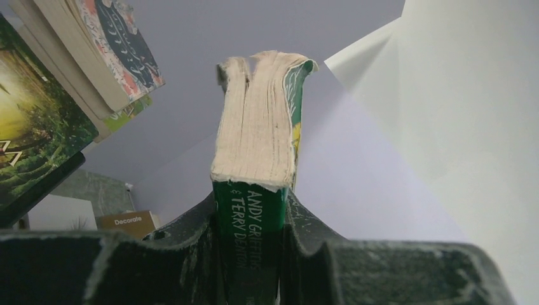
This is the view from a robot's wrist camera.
1. State the lateral offset of the Treehouse book at column 47, row 129 with respect to the gripper tips.
(1) left by 0.18m
(2) right by 0.18m
1
2. In gripper-forward terms, how far away is the Treehouse book at column 47, row 129 from the tips?
(1) 0.08m
(2) 0.11m
1
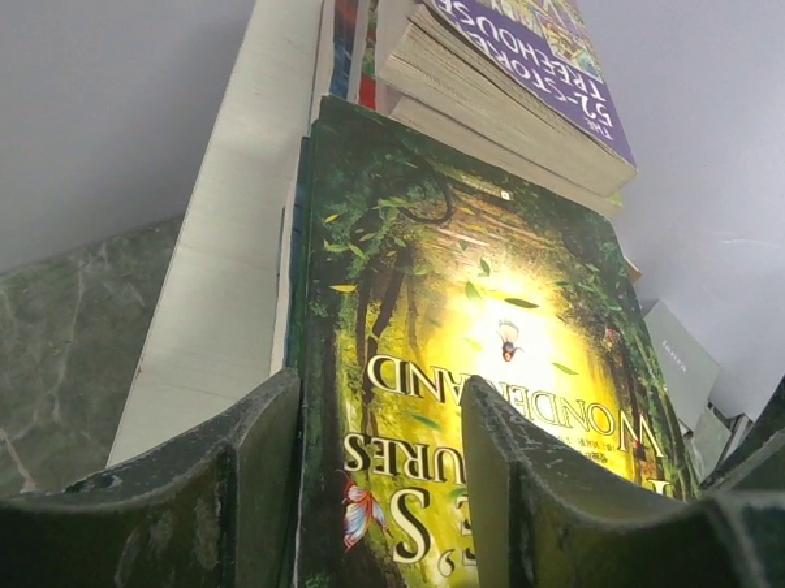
3. State the lateral offset of the book at column 466, row 280 with respect to the gripper tips.
(1) right by 0.03m
(2) left by 0.03m
1
4. In gripper-forward terms, how far away is the book at column 466, row 280 from the tips?
(1) 0.02m
(2) 0.05m
2
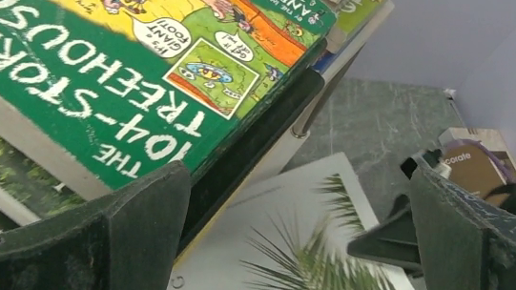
5. State the lateral offset of the Treehouse book at column 116, row 42 with respect to the gripper tips.
(1) right by 0.09m
(2) left by 0.09m
2
6. In gripper-forward terms, how far away is the Treehouse book at column 116, row 42 from the tips?
(1) 0.58m
(2) 0.29m
(3) 0.14m
(4) 0.07m
4
